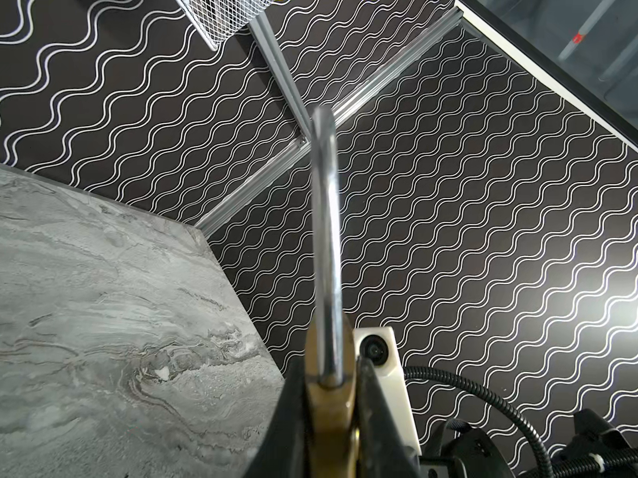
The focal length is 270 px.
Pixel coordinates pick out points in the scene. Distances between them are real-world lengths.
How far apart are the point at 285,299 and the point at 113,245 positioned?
1.276 ft

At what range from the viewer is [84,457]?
10.40 inches

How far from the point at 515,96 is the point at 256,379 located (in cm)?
87.6

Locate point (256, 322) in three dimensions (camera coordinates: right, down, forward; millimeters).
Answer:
(-162, 203, 736)

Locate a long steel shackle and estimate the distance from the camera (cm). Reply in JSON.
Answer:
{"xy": [328, 248], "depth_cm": 6.2}

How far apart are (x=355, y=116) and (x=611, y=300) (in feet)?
2.35

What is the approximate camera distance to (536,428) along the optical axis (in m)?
0.53

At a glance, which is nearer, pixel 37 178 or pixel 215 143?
pixel 37 178

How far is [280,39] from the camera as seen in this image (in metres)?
0.50

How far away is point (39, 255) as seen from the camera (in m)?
0.34

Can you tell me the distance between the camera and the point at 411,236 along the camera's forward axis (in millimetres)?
656

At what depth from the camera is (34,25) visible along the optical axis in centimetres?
31.7

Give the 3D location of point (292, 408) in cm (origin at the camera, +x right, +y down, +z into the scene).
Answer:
(-0.6, 3.7, 6.5)

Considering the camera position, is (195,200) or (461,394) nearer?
(461,394)

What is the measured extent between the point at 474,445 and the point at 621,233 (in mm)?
624

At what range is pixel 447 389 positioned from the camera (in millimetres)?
586

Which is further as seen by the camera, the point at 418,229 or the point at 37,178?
the point at 418,229

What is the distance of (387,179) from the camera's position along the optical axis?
27.54 inches
